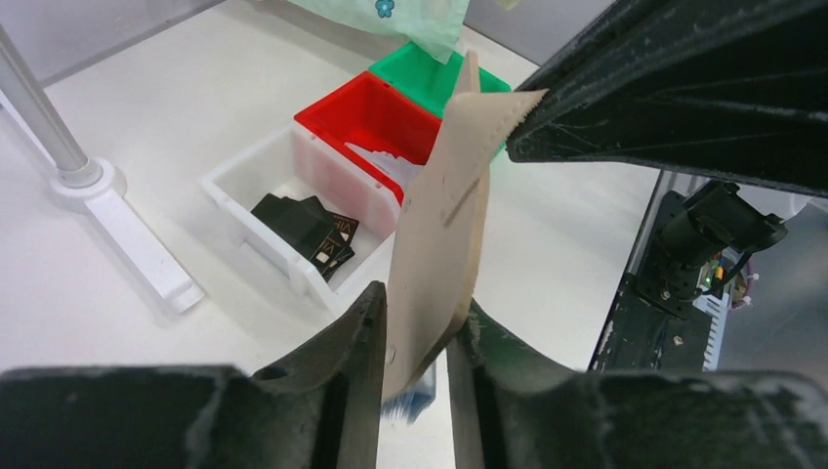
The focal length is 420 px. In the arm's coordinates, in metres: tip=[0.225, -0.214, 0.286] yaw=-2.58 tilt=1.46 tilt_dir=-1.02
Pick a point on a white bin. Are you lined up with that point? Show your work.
White bin: at (291, 166)
Spot straight below the gripper: (415, 288)
Error right in the image ≈ -0.109 m
Error up in the image ≈ 0.265 m
Image right, in the arm's axes = (cos(yaw), sin(yaw)) = (cos(-2.58), sin(-2.58)) = (-0.846, -0.533)
Image up, in the arm's axes = (-sin(yaw), cos(yaw)) = (0.533, -0.846)
Move = error right · image right + error up · image up = -0.109 · (-0.846, -0.533) + 0.265 · (0.533, -0.846) = (0.233, -0.166) m
Target = tip + move = (0.225, -0.214) + (0.233, -0.166) = (0.458, -0.380) m
Distance to move = √(0.233² + (-0.166)²) = 0.286 m
Lined up (within 0.02 m)? 0.286 ≥ 0.02, so no
